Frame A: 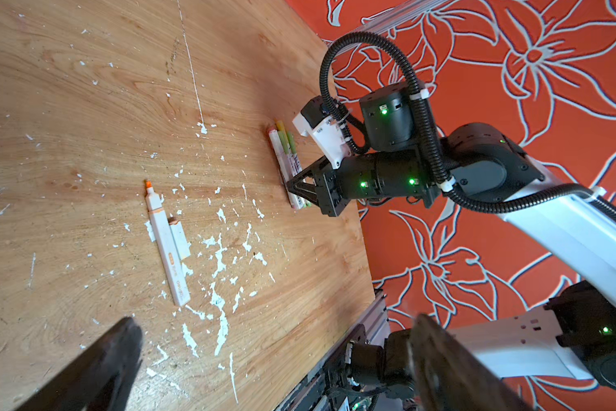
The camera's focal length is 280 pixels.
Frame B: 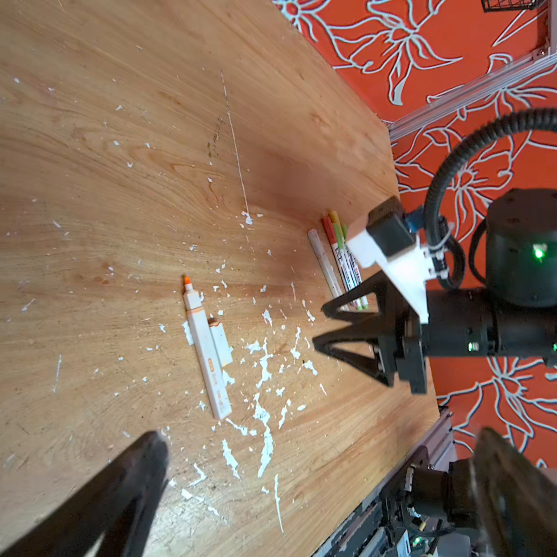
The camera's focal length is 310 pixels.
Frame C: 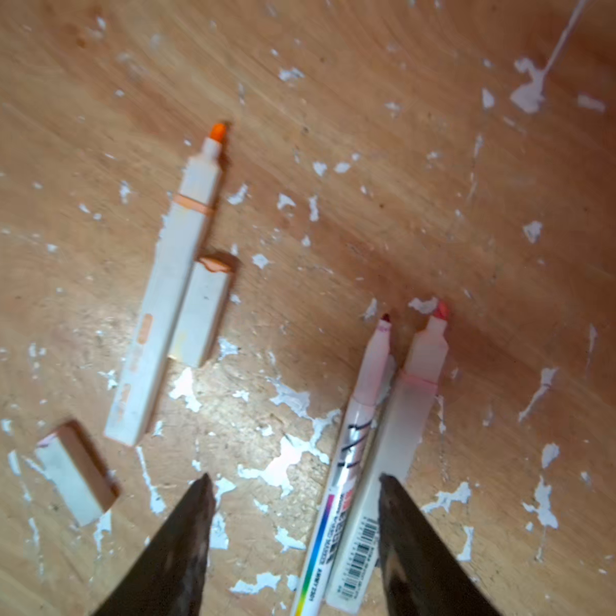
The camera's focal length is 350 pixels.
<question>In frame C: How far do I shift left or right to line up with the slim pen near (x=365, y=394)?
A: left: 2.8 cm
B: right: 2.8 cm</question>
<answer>B</answer>
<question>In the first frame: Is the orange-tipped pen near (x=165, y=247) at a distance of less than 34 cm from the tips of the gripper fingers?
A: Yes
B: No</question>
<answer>A</answer>
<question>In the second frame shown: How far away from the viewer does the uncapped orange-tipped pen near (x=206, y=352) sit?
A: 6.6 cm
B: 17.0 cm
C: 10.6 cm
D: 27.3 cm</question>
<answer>D</answer>
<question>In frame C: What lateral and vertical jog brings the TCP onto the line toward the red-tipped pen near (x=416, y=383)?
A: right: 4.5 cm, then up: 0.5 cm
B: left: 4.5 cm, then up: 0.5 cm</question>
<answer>A</answer>
